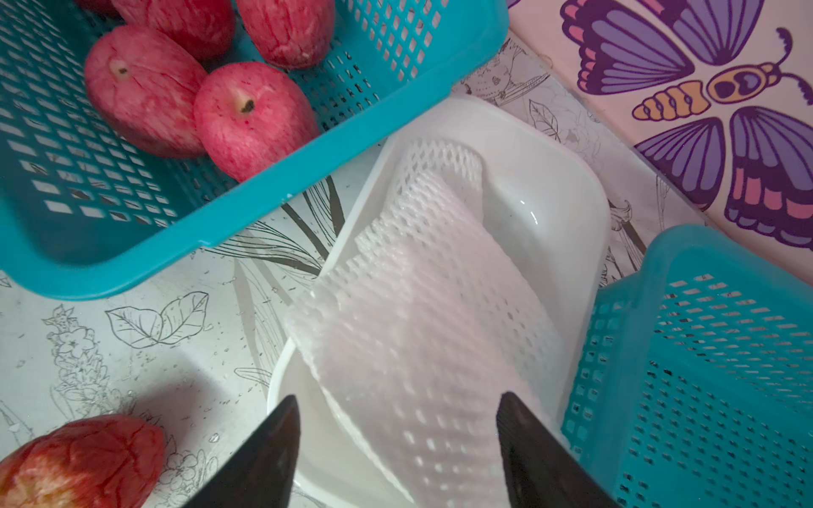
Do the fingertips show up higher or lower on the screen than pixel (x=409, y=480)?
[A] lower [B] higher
[B]
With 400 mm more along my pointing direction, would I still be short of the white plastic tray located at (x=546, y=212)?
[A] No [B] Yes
[A]
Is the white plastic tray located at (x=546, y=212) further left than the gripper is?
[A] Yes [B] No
[B]
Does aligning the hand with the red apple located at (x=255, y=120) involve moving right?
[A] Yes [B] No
[B]
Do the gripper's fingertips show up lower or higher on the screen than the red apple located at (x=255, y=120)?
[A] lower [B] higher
[A]
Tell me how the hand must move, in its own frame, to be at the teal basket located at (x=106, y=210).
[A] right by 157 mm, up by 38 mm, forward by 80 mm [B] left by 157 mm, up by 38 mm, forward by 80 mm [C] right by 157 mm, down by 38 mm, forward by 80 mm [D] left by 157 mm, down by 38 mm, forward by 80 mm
[B]
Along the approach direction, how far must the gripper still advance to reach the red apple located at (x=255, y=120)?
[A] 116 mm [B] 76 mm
[A]
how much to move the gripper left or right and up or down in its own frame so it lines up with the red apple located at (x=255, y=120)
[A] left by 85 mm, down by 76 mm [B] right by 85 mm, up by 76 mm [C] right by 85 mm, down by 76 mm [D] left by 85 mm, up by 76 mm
[D]
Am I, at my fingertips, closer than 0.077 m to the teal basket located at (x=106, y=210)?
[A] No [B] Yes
[A]
